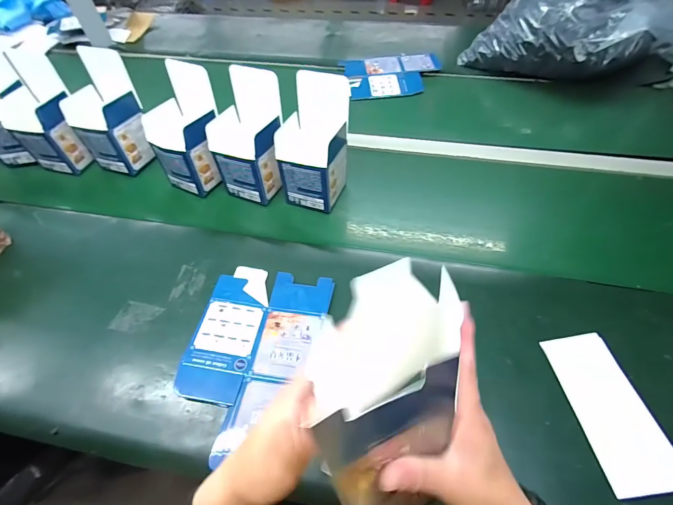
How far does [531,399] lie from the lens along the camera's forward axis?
381 millimetres

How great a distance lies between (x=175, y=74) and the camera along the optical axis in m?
0.524

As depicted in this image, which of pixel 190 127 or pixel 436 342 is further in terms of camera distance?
pixel 190 127

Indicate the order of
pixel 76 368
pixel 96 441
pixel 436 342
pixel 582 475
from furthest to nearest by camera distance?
pixel 76 368
pixel 96 441
pixel 582 475
pixel 436 342

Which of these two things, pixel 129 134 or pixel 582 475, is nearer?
pixel 582 475

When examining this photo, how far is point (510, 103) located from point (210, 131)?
690mm

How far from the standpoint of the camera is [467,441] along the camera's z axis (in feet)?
0.745

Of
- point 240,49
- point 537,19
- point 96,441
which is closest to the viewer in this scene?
point 96,441

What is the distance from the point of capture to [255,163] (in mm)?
500

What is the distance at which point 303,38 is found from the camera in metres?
0.904

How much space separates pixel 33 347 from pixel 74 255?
0.138 m

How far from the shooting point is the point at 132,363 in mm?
420

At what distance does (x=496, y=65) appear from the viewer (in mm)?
735

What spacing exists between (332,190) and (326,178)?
0.037 m

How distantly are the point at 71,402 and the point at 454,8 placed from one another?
2766 millimetres

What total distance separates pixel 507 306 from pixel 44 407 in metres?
0.578

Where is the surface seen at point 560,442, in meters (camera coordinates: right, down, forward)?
(0.238, 0.202, 0.355)

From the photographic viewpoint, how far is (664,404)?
1.215 feet

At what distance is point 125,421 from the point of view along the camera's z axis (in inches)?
14.99

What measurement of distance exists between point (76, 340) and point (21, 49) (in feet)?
3.084

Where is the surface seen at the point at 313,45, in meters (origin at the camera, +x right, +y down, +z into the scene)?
(-0.061, -0.551, 0.889)

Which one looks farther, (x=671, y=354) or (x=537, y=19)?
(x=537, y=19)

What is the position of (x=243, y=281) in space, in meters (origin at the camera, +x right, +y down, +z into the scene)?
(-0.132, 0.041, 0.472)
